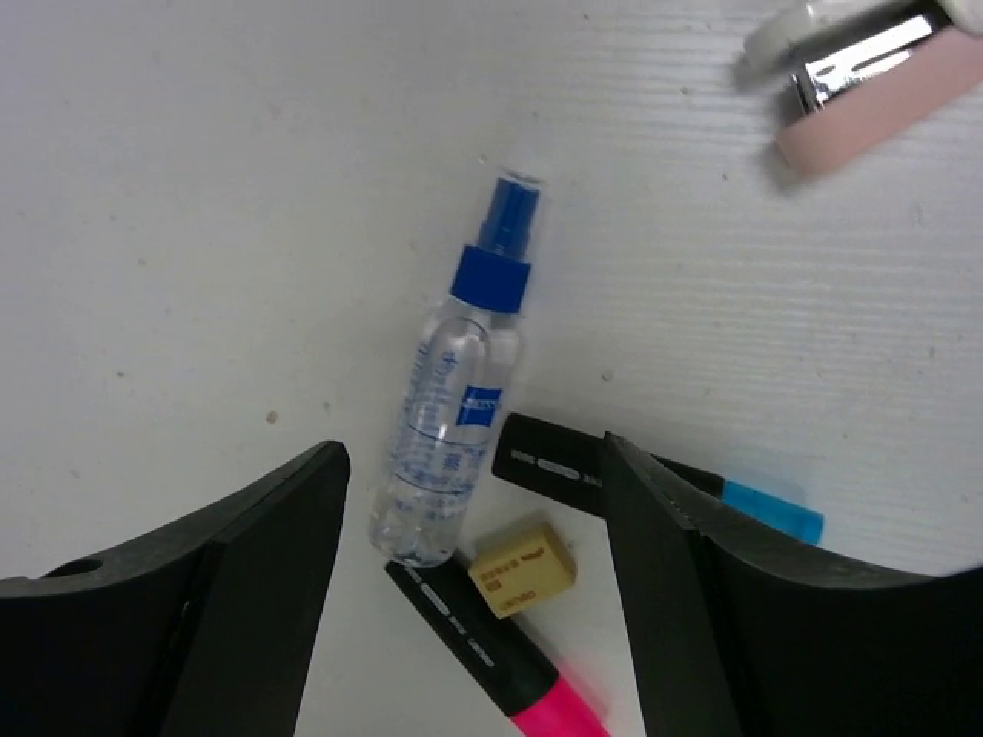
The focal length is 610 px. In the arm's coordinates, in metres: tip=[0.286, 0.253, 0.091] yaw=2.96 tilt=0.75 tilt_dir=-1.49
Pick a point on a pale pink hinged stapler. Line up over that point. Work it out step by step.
Pale pink hinged stapler: at (876, 62)
Where the gripper would land: (524, 400)
Offset right in the image ~ 0.096 m
Offset up in the image ~ 0.094 m
Image right, in the arm's axes = (cos(yaw), sin(yaw)) = (cos(2.96), sin(2.96)) = (-0.984, 0.181)
Image up, in the arm's axes = (-sin(yaw), cos(yaw)) = (-0.181, -0.984)
Move = offset right * image right + offset up * image up = 0.096 * (-0.984, 0.181) + 0.094 * (-0.181, -0.984) = (-0.111, -0.075) m
Goal = tip + move = (0.286, 0.253) + (-0.111, -0.075) = (0.175, 0.178) m
Distance to move = sqrt((-0.111)**2 + (-0.075)**2) = 0.134 m
Lined up before moving (within 0.02 m)? 0.134 >= 0.02, so no
